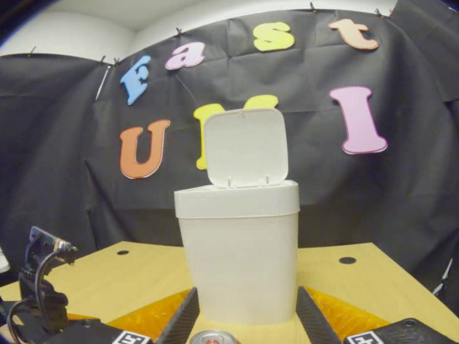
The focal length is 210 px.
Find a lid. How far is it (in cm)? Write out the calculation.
Location: (245, 140)
Opposite edges: (204, 150), (286, 145)
Size in pixels = √((286 − 204)² + (150 − 145)²) = 82 px
True size ≈ 18.4 cm
Depth = focal length × true size ÷ size in pixels = 210 × 18.4 ÷ 82 = 47.1 cm
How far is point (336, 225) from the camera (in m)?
0.69
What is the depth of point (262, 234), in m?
0.29
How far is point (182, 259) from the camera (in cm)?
68.3
